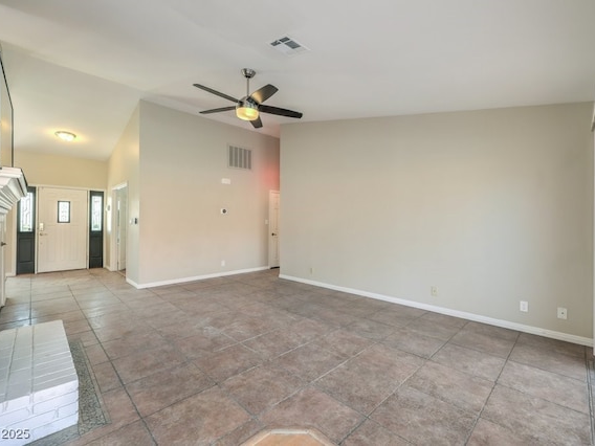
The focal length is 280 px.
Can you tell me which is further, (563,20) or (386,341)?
(386,341)

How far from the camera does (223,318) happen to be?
3.87 metres

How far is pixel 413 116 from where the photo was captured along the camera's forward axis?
4.39 m

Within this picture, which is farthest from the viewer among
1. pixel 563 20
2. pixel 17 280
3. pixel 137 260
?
pixel 17 280

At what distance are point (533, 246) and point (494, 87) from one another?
6.48 ft

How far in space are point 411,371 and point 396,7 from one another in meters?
3.11

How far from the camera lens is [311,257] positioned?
5775 mm

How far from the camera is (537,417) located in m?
1.99

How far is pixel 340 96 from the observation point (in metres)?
4.15

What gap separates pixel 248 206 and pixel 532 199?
5374mm

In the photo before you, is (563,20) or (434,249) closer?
(563,20)

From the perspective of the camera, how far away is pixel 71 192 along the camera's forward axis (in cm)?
749

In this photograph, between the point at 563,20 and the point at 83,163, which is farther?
the point at 83,163

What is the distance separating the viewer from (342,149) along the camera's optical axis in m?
5.29

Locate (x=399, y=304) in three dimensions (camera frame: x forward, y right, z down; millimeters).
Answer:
(4531, 1649, 1303)

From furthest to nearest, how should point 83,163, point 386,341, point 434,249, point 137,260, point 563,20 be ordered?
1. point 83,163
2. point 137,260
3. point 434,249
4. point 386,341
5. point 563,20

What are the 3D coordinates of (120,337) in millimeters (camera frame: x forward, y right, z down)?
(3281, -1992, 1298)

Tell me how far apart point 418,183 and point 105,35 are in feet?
14.3

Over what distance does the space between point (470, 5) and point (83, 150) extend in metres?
8.29

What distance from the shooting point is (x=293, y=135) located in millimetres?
6051

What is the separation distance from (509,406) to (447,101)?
3.43m

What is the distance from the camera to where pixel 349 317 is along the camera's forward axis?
3954mm

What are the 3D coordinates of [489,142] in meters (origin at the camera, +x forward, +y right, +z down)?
(3.73, 2.57, -1.07)
